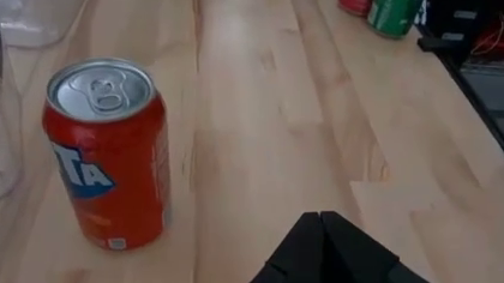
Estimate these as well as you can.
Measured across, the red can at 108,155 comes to 6 centimeters.
